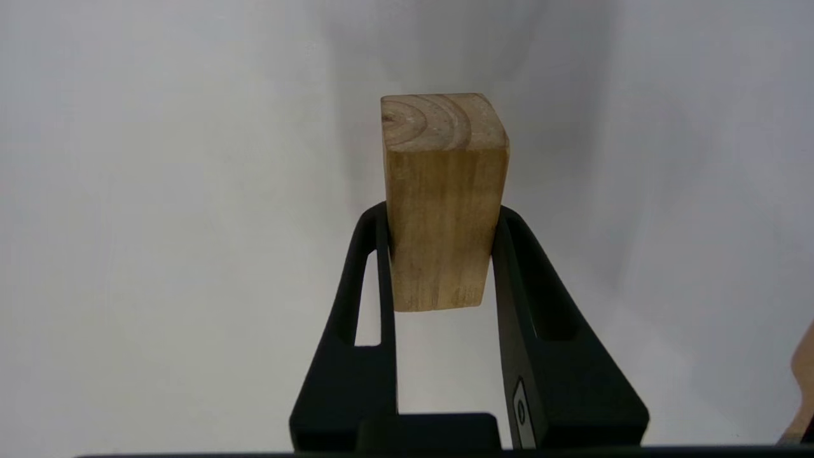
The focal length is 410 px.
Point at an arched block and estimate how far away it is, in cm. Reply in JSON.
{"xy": [442, 203], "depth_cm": 10.4}
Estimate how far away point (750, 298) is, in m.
0.189
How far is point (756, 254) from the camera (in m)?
0.174
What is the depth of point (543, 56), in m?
0.131
